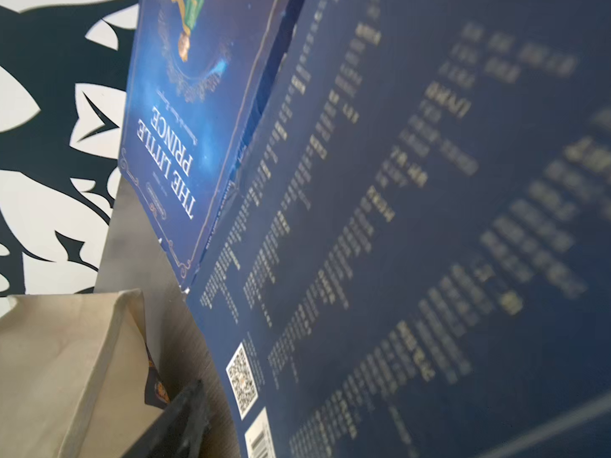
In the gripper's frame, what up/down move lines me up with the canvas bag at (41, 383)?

Go 15cm down.

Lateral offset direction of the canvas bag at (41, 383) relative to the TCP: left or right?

That's left.

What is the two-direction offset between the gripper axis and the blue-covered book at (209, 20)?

The gripper should go 5cm left and 11cm up.

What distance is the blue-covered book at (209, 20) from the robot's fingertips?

It's 17cm.

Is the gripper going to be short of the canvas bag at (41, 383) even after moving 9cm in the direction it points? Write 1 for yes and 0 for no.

1

